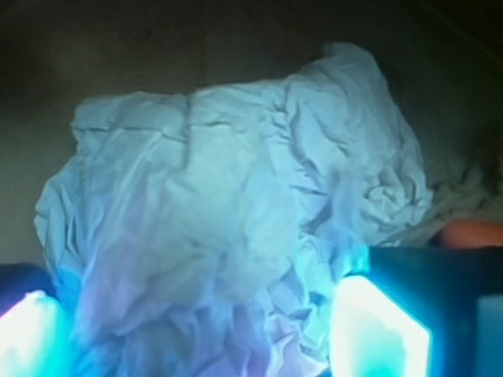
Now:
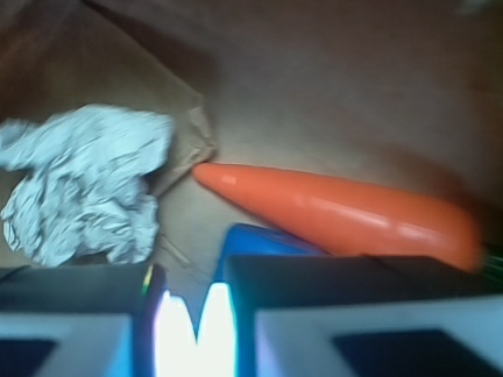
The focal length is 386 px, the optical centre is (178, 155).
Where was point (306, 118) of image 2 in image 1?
out of view
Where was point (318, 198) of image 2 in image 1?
out of view
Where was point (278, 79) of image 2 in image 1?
out of view
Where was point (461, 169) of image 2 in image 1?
out of view
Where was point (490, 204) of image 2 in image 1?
out of view
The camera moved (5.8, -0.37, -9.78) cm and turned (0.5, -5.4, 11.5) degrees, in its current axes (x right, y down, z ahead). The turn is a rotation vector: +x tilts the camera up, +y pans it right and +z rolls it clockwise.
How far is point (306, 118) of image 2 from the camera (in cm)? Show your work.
Match in image 1: out of view, so can't triangulate
Estimated depth ≈ 14.7 cm
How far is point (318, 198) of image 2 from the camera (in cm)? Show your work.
Match in image 1: out of view, so can't triangulate
Estimated depth ≈ 12.8 cm
